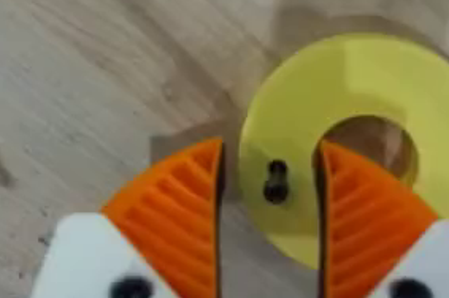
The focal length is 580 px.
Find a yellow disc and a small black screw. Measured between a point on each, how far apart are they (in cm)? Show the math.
Yellow disc: pixel (437, 102), depth ~ 19.8 cm
Small black screw: pixel (276, 181), depth ~ 19.8 cm
Offset across the image ~ 6.1 cm
Depth offset = 19.8 - 19.8 = 0.0 cm
Distance = sqrt(offset across the image**2 + depth offset**2) = sqrt(6.1**2 + 0.0**2) = 6.1 cm
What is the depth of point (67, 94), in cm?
21.9
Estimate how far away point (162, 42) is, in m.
0.21
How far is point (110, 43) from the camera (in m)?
0.21
